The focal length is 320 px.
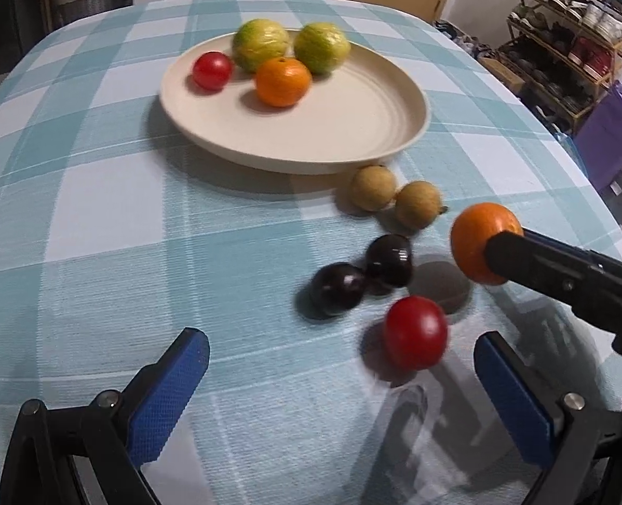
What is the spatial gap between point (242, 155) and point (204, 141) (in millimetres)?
24

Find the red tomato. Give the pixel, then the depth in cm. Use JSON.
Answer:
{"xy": [416, 332], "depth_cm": 12.0}

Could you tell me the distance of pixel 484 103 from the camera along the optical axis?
298 mm

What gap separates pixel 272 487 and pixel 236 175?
0.525 ft

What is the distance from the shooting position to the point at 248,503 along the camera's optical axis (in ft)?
0.311

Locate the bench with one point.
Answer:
(64, 225)

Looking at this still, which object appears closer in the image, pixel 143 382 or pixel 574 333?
pixel 143 382

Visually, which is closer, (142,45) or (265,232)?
(265,232)

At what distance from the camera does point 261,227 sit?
16.4cm

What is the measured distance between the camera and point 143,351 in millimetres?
121

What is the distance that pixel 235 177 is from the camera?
179mm

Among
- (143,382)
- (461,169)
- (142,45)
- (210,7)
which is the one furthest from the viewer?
(210,7)

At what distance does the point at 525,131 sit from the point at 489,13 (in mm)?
2136

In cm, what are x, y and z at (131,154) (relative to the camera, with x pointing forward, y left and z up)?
(17.8, 11.9, 6.1)

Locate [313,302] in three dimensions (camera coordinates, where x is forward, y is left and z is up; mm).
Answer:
(145, -1, -23)

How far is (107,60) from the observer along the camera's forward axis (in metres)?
0.243

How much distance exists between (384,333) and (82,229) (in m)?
0.166

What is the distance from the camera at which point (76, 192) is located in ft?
0.513

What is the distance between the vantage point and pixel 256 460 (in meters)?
0.106
